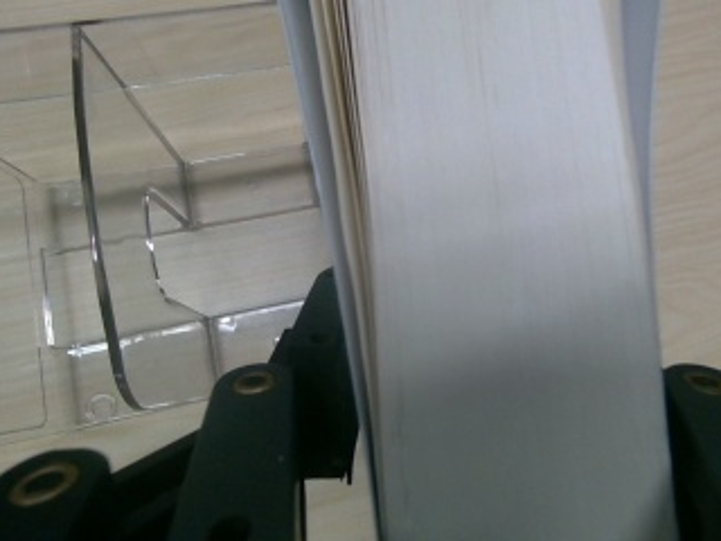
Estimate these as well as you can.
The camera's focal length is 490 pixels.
[request] Looking at this photo, would you say the spot at pixel column 192, row 125 is nearer to the camera than the spot at pixel column 131, row 264? Return a boolean.
[reply] false
[request] What's the range from the camera to the spot at pixel column 188, row 154 in centimeters? Use a full sentence.
[reply] The camera depth at the spot at pixel column 188, row 154 is 30.6cm.
[request] The spot at pixel column 77, row 30 is it farther from camera than the spot at pixel column 251, row 307? Return a boolean.
[reply] false
[request] Of the spot at pixel column 228, row 312 and the spot at pixel column 659, row 436, which is a longer way from the camera? Use a full sentence.
[reply] Measured from the camera, the farther of the spot at pixel column 228, row 312 and the spot at pixel column 659, row 436 is the spot at pixel column 228, row 312.
